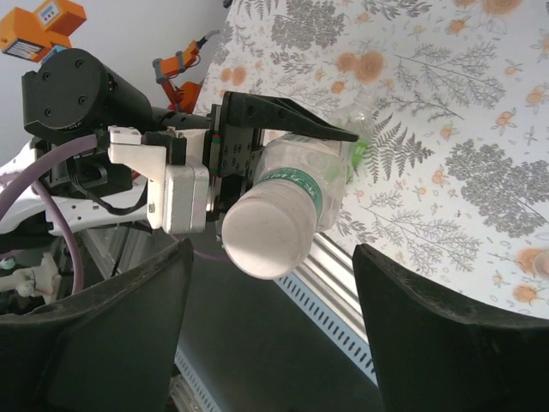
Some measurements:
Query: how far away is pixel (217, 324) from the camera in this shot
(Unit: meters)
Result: approximately 0.722 meters
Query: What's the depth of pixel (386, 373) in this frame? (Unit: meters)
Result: approximately 0.104 meters
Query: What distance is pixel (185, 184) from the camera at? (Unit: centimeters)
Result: approximately 19.2 centimeters
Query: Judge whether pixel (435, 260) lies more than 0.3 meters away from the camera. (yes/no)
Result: yes
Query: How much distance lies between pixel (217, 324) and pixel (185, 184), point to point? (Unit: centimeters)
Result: approximately 59.8 centimeters
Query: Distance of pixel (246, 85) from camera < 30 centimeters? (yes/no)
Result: no
